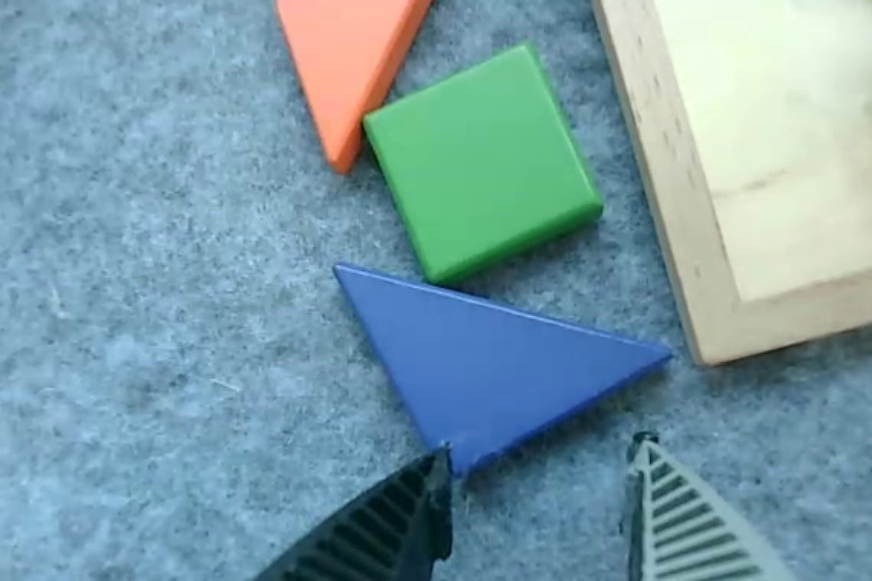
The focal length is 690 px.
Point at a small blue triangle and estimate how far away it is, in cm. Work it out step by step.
Position in the image: (485, 374)
Edge pixels: (461, 472), (504, 306)
Apparent span = √((504 − 461)² + (472 − 306)²) = 171 px
Physical span ≈ 3.1 cm
Depth = focal length × physical span ÷ apparent span = 690 × 3.1 ÷ 171 = 12.5 cm
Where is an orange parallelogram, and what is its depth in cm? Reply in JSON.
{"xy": [348, 42], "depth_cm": 13.0}
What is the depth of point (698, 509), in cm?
10.0
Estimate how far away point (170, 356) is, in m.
0.138
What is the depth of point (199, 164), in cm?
14.0
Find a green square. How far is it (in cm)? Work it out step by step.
Position in the image: (485, 170)
Edge pixels: (395, 202), (567, 128)
Apparent span = √((567 − 395)² + (202 − 128)²) = 187 px
Physical span ≈ 3.4 cm
Depth = focal length × physical span ÷ apparent span = 690 × 3.4 ÷ 187 = 12.5 cm
